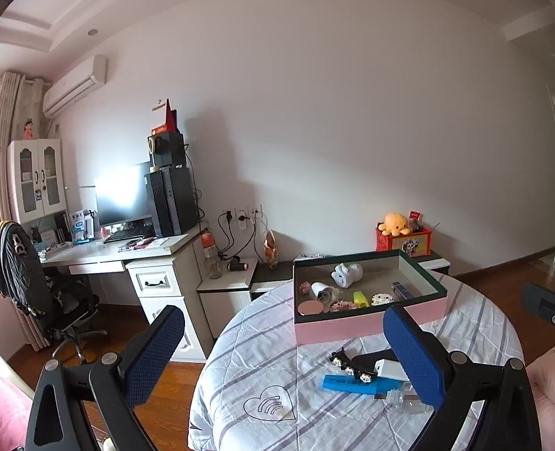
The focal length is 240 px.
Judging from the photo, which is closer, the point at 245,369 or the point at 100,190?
the point at 245,369

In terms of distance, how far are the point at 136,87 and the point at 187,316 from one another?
1.66m

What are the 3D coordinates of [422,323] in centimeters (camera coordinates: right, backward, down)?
(26.0, -34.6, 17.3)

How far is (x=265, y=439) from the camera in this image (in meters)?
0.19

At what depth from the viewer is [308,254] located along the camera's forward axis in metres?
1.56

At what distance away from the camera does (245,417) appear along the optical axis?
0.23 meters

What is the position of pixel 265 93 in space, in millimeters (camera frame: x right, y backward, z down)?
(-79, -1364, -840)

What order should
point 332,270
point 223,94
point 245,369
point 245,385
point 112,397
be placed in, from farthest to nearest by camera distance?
point 223,94 → point 332,270 → point 245,369 → point 245,385 → point 112,397

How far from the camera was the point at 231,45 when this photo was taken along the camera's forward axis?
50.95 inches

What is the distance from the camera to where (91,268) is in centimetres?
105.7

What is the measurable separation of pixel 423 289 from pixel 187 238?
1.11 metres

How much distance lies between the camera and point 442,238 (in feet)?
4.87

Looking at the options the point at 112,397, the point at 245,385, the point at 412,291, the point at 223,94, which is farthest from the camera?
the point at 223,94

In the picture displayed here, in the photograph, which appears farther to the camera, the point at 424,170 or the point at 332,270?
the point at 424,170

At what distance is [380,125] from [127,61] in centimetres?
200.6

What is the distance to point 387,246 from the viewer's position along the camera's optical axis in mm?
1307

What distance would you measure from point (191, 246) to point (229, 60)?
1.24m

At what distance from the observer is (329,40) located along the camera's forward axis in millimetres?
1255

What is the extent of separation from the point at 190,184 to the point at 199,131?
0.36 metres

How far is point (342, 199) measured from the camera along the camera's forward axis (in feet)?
4.84

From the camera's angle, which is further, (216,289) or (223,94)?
(223,94)

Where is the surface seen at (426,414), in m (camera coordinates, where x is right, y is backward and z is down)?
(0.177, -0.174, 0.221)

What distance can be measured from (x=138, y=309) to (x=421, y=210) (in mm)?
2409
